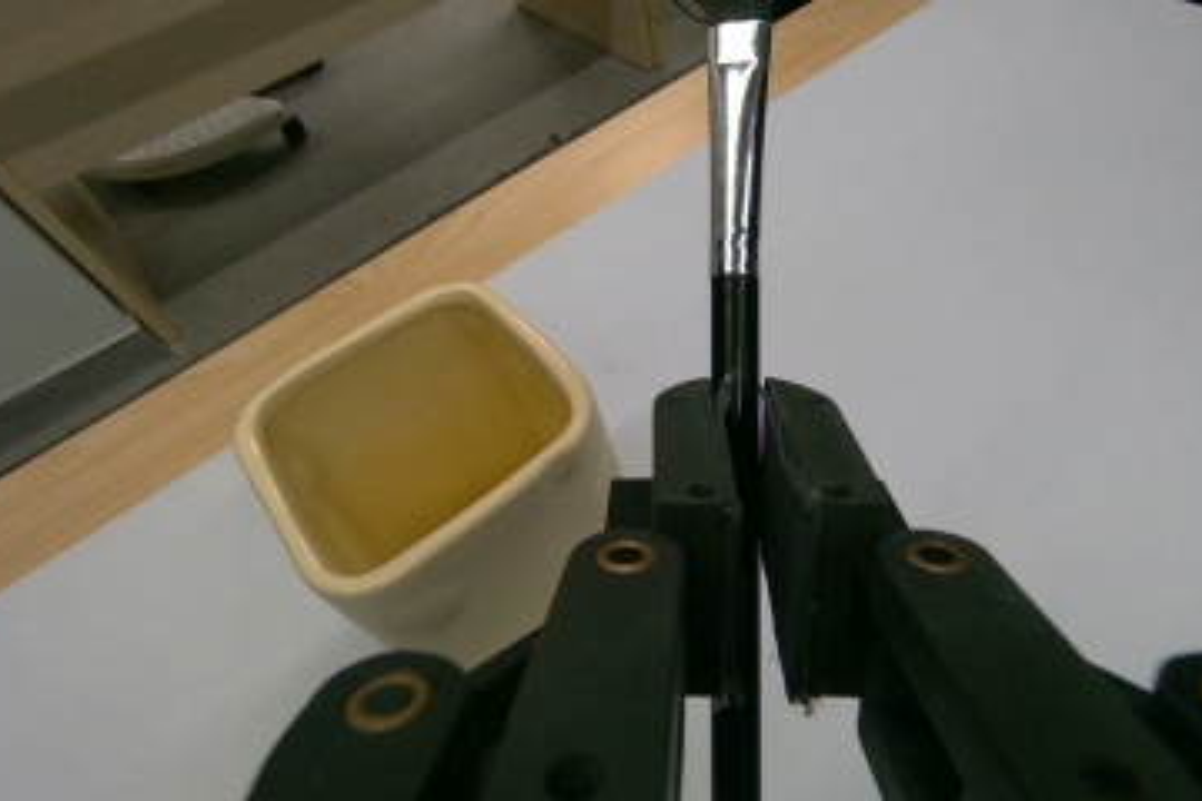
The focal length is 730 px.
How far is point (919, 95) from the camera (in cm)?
43.0
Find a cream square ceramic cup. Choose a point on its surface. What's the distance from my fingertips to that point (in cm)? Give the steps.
Where the fingertips would meet: pixel (727, 448), depth ≈ 11.4 cm
Cream square ceramic cup: pixel (425, 455), depth ≈ 25.4 cm
Ahead = object depth - fingertip depth = 25.4 - 11.4 = 14.0 cm
Right of the fingertips ≈ -9.4 cm
Down from the fingertips ≈ 1.2 cm
Distance = sqrt(ahead^2 + right^2 + down^2) = sqrt(14.0^2 + (-9.4)^2 + 1.2^2) = 16.9 cm
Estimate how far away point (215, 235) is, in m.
1.542
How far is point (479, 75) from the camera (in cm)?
179.4
